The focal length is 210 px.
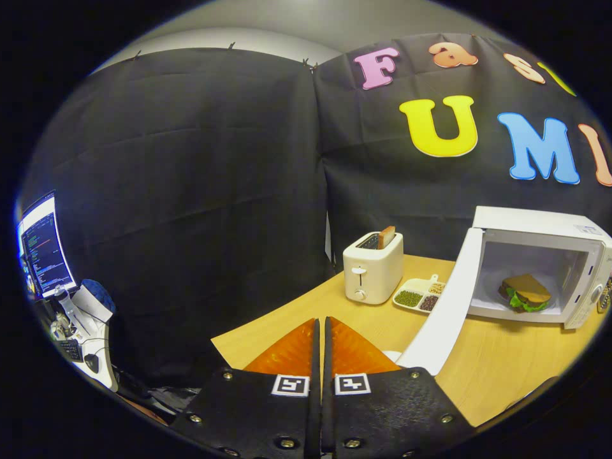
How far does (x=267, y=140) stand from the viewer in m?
0.852

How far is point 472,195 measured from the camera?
0.592 m

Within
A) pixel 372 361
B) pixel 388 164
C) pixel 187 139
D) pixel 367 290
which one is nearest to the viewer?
pixel 372 361

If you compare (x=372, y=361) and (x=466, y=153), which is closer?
(x=372, y=361)

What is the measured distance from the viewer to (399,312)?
17.96 inches

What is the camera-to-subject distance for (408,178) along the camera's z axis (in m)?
0.783

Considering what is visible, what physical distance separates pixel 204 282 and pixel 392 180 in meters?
0.930

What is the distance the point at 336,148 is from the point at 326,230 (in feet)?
1.682

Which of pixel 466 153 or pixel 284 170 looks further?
pixel 284 170

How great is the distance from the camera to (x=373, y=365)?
0.077 m

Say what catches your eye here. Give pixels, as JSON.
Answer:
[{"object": "bench", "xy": [496, 363]}, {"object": "monitor", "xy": [42, 247]}, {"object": "sandwich", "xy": [526, 293]}, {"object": "microwave", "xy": [547, 268]}]

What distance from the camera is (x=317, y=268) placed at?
3.637 feet

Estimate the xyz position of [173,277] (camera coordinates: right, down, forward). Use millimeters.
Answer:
(-519, 204, 669)

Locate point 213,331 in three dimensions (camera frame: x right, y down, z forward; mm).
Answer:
(-428, 518, 768)

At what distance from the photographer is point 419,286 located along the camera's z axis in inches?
21.14

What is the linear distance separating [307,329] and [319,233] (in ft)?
3.172

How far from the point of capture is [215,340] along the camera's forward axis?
1.394 feet

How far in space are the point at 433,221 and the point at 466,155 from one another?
345 millimetres
